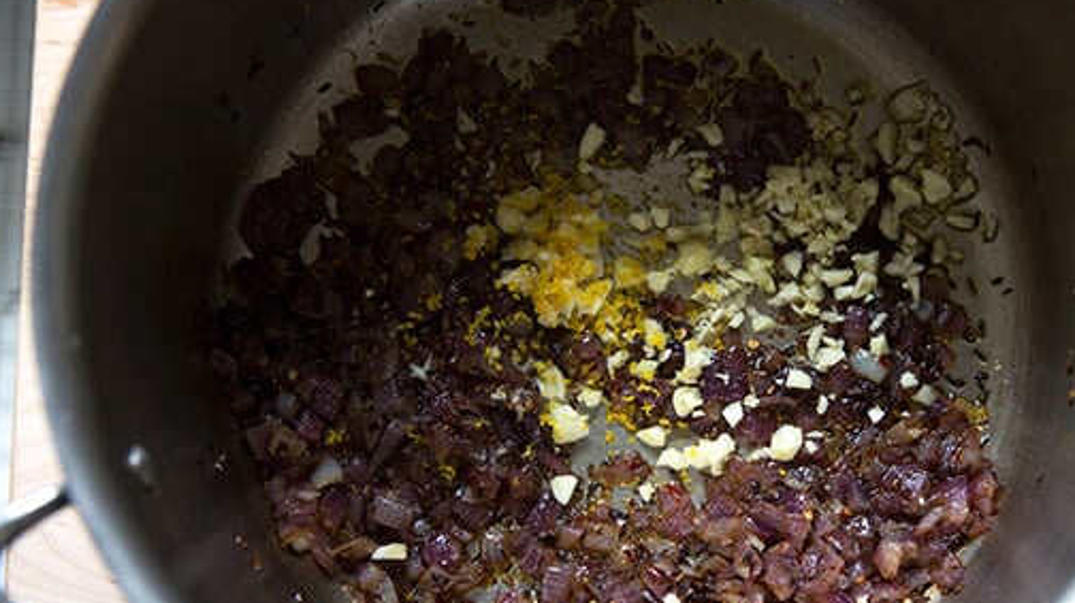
[request] Estimate the camera's range to point (820, 124). Report lengths in mm. No need to be exact. Leave out the unit.
[reply] 594
[request] Estimate the camera's range to the food in pot. Report lengths in mm. No need to be exact. Leave out the unit.
[reply] 578
[request] Estimate the camera's range to point (1005, 284). Report lengths in mm. No need to be exact. Leave out the unit.
[reply] 594
